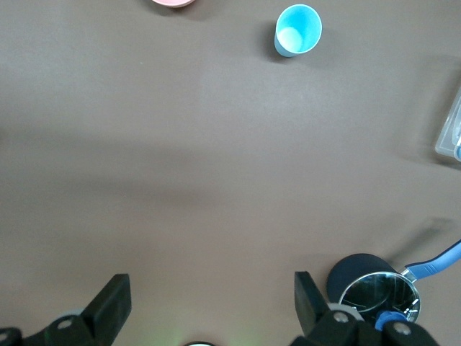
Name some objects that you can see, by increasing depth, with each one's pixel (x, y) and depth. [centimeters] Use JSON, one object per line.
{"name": "blue plastic cup", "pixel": [298, 30], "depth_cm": 52.3}
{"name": "small pot with lid", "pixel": [366, 283], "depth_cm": 59.6}

